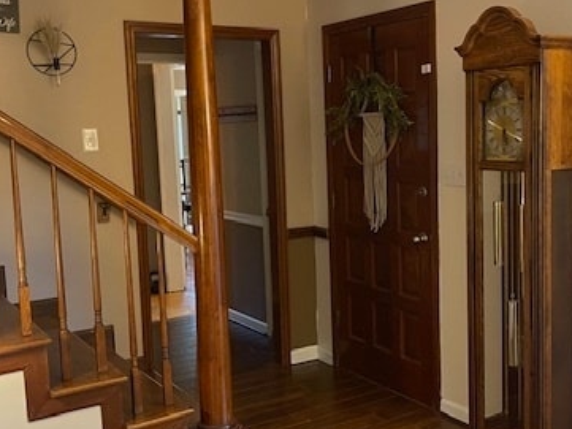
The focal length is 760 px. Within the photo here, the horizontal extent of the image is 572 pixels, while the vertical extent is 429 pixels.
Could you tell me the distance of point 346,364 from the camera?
455 cm

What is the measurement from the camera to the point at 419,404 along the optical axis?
3.92m

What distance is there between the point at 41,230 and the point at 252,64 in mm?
1896

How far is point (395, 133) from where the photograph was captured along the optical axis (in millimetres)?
3880

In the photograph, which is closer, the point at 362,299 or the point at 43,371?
the point at 43,371

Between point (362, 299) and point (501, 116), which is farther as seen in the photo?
point (362, 299)

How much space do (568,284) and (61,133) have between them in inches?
101

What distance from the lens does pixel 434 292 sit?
3.77m

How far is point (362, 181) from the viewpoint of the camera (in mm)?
4227

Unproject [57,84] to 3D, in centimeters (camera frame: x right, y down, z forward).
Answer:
(-114, -65, 392)

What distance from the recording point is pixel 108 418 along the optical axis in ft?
9.55

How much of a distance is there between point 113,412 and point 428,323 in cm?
167

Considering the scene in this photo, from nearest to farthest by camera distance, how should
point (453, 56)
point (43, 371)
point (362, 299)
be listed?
1. point (43, 371)
2. point (453, 56)
3. point (362, 299)

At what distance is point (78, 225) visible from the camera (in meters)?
3.96

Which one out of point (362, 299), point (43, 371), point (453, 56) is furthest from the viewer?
point (362, 299)

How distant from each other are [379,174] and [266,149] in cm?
96

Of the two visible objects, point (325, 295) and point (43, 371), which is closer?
point (43, 371)

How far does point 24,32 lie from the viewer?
12.6 ft

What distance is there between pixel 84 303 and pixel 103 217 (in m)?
0.45

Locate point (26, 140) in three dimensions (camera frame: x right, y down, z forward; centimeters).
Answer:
(-90, -26, 273)

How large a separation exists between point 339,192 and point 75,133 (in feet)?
4.87

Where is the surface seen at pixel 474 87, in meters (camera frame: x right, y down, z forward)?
(0.76, -0.51, 3.02)

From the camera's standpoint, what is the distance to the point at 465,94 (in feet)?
10.7
